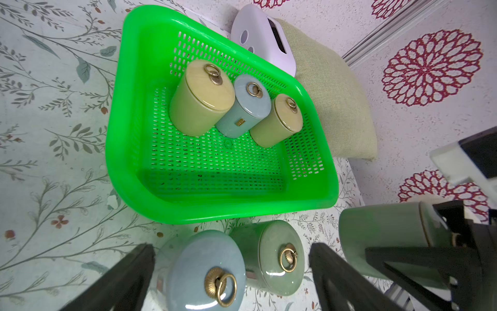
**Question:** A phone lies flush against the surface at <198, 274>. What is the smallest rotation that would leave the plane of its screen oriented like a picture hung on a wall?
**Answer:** roughly 74°

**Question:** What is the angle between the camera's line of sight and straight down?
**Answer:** roughly 45°

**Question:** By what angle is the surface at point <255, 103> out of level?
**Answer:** roughly 19°

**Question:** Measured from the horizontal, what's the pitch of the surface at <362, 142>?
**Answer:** roughly 30°

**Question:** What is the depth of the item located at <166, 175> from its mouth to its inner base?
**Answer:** roughly 9.6cm

